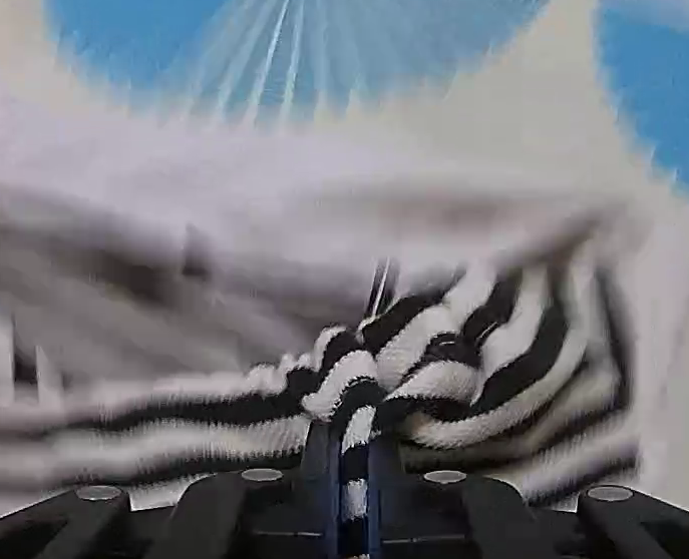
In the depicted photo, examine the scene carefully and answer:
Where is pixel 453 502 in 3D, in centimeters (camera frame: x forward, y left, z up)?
(9.7, -1.4, -3.0)

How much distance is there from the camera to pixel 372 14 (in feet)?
1.095

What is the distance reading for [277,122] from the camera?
0.976ft

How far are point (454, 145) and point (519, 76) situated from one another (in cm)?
5.2

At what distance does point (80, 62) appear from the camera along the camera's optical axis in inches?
12.52

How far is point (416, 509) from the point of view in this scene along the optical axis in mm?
96

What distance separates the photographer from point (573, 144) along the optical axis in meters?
0.293

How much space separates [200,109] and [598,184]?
16.4 cm

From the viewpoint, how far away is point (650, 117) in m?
0.302

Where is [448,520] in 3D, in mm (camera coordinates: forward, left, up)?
(92, -13, -31)

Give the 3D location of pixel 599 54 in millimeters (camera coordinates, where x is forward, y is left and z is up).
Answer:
(322, -117, 104)

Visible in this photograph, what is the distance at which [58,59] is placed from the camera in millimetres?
320

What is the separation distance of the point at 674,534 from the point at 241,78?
27.2 centimetres

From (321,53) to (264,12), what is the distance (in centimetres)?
4.0

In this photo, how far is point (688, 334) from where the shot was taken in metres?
0.248

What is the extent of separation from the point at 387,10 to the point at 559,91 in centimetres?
8.9

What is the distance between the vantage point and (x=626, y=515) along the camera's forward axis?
3.34 inches
